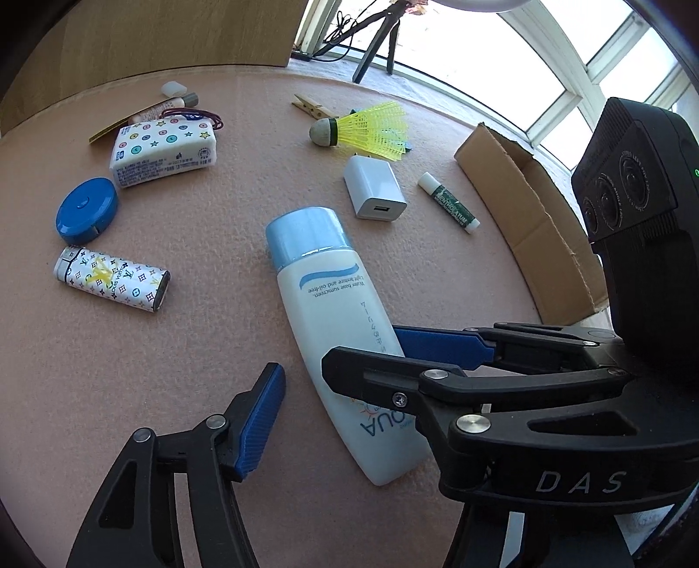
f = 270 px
[request] Guess how far the spot at pixel (267, 301) is from the lens.
[reply] 0.134 metres.
[request] Estimate the distance that separates the spot at pixel (417, 195) and the spot at pixel (236, 212).
[reply] My estimate is 0.156 metres.
[request] What's the depth to the spot at pixel (406, 254)?
[reply] Its depth is about 0.185 metres.
[request] Would you say the spot at pixel (294, 327) lies more than 0.3 metres from where the camera is?
[reply] Nope.
[request] Depth to the spot at pixel (331, 317), please.
[reply] Close to 0.115 metres.
[request] I need to know: is the spot at pixel (236, 212) over 0.064 metres from the camera?
[reply] Yep.
[request] what depth is the spot at pixel (417, 195) at
[reply] That's 0.224 metres.
